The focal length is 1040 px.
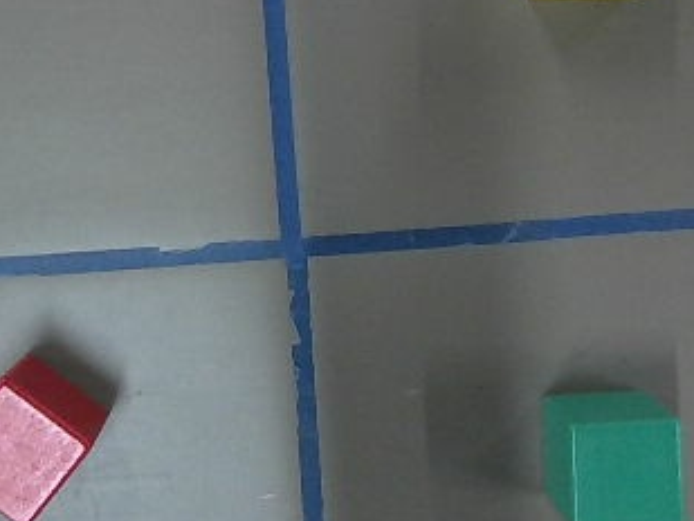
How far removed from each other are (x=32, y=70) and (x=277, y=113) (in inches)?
4.60

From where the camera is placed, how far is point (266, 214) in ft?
1.630

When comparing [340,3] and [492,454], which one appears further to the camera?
[492,454]

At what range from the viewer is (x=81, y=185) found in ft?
1.602

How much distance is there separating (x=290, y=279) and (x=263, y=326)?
0.027 m

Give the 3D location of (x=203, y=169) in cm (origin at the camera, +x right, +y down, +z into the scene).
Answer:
(-6.9, -4.3, 49.1)

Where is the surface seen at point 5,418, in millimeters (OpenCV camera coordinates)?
(-152, 70, 461)

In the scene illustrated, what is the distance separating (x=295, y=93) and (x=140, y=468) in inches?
7.82

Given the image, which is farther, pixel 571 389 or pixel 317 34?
pixel 571 389

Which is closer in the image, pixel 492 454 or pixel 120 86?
pixel 120 86

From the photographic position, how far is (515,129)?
49.9 cm

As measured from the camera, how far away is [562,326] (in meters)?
0.516

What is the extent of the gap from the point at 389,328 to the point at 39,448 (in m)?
0.172

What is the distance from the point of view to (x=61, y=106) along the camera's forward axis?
481 mm

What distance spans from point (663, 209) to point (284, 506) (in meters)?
0.235

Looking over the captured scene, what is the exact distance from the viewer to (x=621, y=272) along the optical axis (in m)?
0.514

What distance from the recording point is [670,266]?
51.5 cm

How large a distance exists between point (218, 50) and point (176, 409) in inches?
6.91

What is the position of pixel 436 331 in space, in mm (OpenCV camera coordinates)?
(43, 34, 512)

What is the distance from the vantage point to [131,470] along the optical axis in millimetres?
514

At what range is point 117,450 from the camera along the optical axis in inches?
20.15
